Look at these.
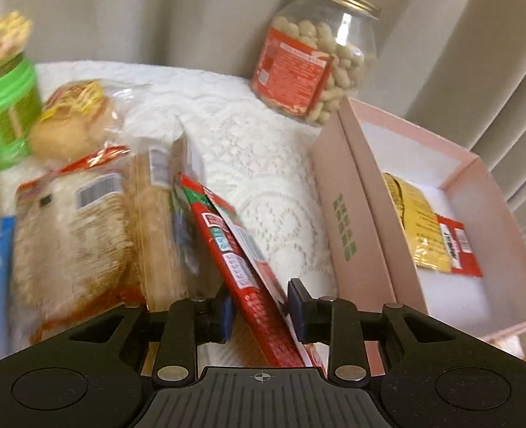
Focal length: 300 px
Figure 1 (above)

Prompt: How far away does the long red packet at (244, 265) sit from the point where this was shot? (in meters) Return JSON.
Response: {"value_m": 0.135}

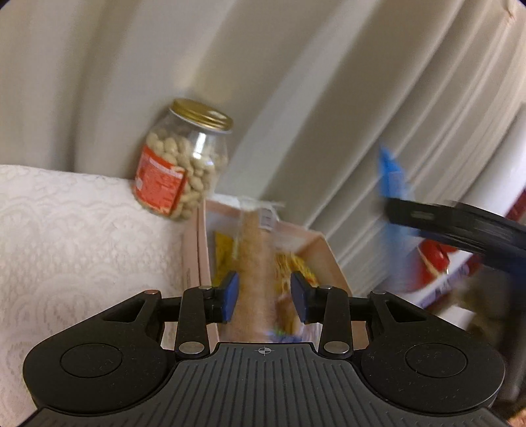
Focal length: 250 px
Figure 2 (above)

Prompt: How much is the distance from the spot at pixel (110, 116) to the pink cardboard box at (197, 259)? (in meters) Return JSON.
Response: {"value_m": 0.212}

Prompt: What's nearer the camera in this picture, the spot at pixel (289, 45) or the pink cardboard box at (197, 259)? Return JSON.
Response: {"value": "pink cardboard box at (197, 259)"}

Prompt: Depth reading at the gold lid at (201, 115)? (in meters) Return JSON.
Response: {"value_m": 0.274}

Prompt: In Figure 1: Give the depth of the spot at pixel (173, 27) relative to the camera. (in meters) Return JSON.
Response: {"value_m": 0.281}

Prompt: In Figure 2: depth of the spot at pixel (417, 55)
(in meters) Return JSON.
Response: {"value_m": 0.283}

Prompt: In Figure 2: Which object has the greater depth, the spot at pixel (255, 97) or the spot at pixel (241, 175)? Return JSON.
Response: {"value": "spot at pixel (241, 175)"}

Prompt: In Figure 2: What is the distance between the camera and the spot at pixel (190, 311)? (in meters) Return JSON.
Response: {"value_m": 0.080}

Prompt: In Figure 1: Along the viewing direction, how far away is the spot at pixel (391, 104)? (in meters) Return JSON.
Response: {"value_m": 0.394}

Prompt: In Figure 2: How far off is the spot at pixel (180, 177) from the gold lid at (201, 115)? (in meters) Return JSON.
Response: {"value_m": 0.081}

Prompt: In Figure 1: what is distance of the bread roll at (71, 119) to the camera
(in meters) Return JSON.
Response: {"value_m": 0.158}

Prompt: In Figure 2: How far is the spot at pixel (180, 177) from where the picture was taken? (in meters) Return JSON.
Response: {"value_m": 0.283}

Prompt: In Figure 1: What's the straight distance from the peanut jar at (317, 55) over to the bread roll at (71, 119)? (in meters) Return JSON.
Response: {"value_m": 0.212}

